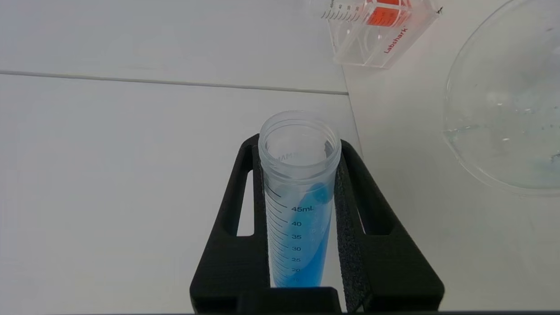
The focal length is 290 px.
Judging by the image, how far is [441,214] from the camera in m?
0.301

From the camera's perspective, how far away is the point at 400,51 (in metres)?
0.331

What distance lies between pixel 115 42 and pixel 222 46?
0.143 m

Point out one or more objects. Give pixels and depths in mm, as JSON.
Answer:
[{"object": "blue test tube", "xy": [299, 200], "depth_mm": 113}]

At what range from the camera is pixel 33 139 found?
0.316 meters

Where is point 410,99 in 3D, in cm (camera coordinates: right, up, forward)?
(14.9, 6.7, 33.4)

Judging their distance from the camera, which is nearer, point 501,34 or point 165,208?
point 501,34

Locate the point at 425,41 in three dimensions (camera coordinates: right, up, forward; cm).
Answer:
(15.3, 12.1, 30.6)

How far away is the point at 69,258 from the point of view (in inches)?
11.18

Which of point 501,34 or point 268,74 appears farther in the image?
point 268,74

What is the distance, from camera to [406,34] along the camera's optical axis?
31.1 centimetres

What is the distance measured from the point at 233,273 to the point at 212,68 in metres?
0.382

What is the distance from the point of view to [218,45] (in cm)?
42.7

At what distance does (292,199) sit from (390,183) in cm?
30.6

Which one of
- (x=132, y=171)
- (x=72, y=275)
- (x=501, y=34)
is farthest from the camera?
(x=132, y=171)

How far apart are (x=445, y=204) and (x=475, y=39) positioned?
0.206m

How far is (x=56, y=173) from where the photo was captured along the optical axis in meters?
0.309

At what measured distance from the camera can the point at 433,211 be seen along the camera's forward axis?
1.025 ft
